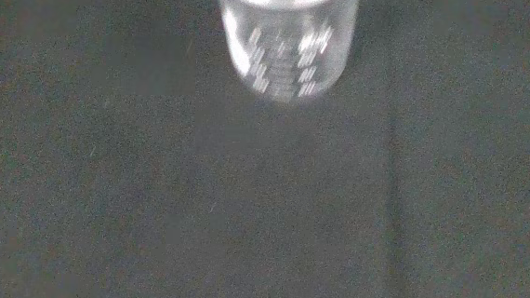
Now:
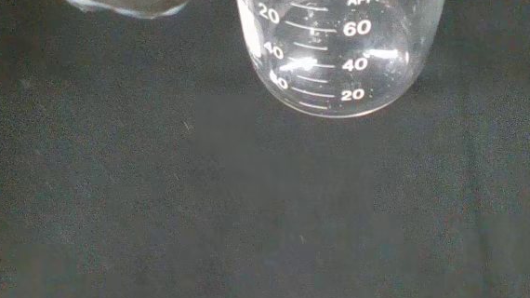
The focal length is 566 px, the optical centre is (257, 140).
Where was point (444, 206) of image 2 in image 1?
[360, 175]
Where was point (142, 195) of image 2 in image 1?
[59, 170]
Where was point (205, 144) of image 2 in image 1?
[123, 120]
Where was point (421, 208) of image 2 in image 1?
[335, 178]
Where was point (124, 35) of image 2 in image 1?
[50, 14]
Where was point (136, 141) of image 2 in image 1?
[56, 118]
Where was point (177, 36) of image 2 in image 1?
[101, 13]
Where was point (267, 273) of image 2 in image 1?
[175, 245]
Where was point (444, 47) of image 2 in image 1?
[372, 12]
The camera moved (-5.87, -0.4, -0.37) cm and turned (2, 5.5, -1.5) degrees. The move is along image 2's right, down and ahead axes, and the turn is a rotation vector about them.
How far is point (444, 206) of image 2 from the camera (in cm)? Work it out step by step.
Same point in image 1: (360, 175)
Lens distortion: small
Corrected for the turn = (360, 175) rotated by (-2, -5.5, 1.5) degrees = (304, 196)
Shift in x = 304 - 444 = -140 px
Pixels from centre = 304 - 257 = 47 px
Depth = (focal length × move right - pixels from centre × move ahead) / shift = (566 × (-5.87) - 47 × (-0.37)) / (-140) = (-3322.42 - (-17.39)) / (-140) = -3305.03 / (-140) = 23.6 cm
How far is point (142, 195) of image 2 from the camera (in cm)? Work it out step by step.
Same point in image 1: (59, 170)
Lens distortion: small
Corrected for the turn = (59, 170) rotated by (-2, -5.5, 1.5) degrees = (-6, 185)
Shift in x = -6 - 142 = -148 px
Pixels from centre = -6 - 257 = -263 px
Depth = (focal length × move right - pixels from centre × move ahead) / shift = (566 × (-5.87) - (-263) × (-0.37)) / (-148) = (-3322.42 - 97.31) / (-148) = -3419.73 / (-148) = 23.1 cm
